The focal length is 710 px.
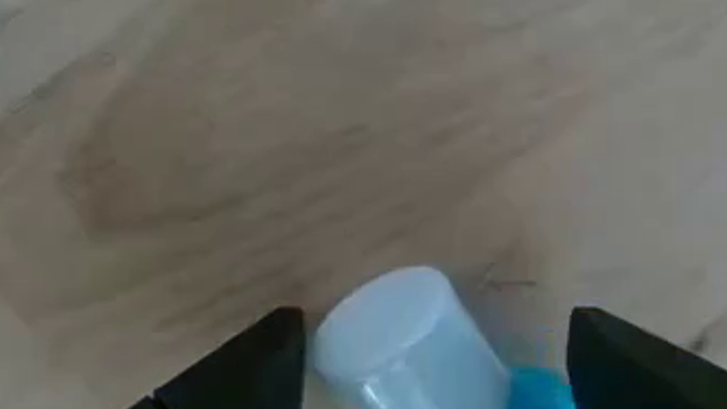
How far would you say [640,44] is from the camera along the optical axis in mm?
104

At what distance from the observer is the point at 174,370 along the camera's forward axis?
10.8 centimetres

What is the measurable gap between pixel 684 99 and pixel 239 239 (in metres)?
0.07

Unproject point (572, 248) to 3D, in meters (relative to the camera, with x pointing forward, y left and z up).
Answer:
(0.112, -0.033, -0.007)

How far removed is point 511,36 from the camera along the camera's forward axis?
0.10m

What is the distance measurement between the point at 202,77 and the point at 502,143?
0.04m

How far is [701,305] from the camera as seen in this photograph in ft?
0.39

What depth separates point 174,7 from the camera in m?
0.09

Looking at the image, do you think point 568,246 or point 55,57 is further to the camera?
point 568,246

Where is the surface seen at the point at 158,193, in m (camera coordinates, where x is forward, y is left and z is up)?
(0.099, 0.029, 0.002)

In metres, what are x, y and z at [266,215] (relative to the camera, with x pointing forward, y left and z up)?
(0.103, 0.014, -0.002)

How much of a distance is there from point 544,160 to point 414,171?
20 millimetres

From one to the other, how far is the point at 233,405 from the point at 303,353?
28 millimetres

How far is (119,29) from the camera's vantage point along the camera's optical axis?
3.63 inches

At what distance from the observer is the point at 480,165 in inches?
4.16

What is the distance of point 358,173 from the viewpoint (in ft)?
0.34

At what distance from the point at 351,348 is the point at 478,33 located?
5.0 centimetres

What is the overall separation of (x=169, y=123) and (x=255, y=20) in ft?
0.06

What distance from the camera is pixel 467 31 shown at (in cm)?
9.9
